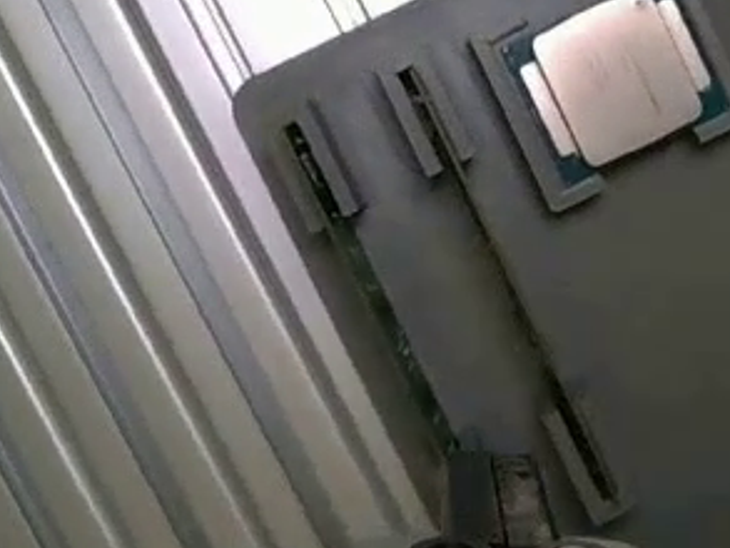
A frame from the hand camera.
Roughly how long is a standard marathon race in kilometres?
About 42 kilometres
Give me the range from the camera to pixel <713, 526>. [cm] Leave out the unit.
30.0
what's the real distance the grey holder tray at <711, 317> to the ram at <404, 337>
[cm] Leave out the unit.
9.3
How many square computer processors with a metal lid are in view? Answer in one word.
One
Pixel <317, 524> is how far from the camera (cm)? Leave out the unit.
31.6
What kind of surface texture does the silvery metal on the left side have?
Parallel ridges and grooves
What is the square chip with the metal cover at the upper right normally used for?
It carries out a computer's instructions and calculations.
